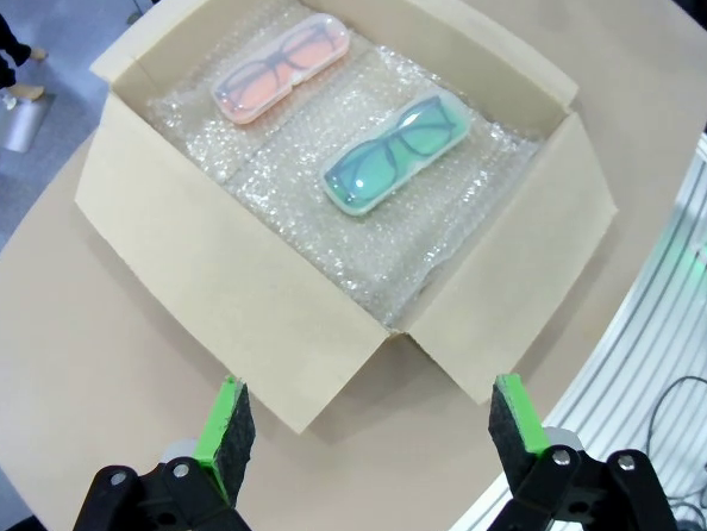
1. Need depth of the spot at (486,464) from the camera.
Roughly 0.368 m.
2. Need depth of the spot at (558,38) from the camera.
Roughly 0.461 m.
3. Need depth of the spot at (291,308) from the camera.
Roughly 0.315 m.
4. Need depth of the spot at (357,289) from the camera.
Roughly 0.389 m.
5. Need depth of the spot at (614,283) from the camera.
Roughly 0.400 m.
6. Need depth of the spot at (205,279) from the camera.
Roughly 0.340 m.
